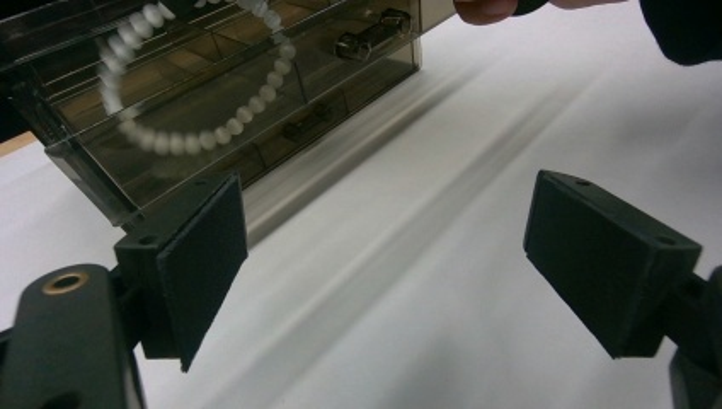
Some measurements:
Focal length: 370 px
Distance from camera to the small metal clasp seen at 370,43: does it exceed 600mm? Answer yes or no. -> No
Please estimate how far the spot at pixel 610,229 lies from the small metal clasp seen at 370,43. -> Approx. 203mm
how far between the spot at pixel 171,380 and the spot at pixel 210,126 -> Approx. 122mm
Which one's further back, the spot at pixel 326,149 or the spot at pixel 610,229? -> The spot at pixel 326,149
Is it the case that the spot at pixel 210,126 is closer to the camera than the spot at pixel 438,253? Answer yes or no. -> No
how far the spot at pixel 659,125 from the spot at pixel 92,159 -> Approx. 286mm
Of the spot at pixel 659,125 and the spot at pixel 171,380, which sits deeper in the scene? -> The spot at pixel 659,125
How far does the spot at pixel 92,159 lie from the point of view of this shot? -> Approx. 162mm
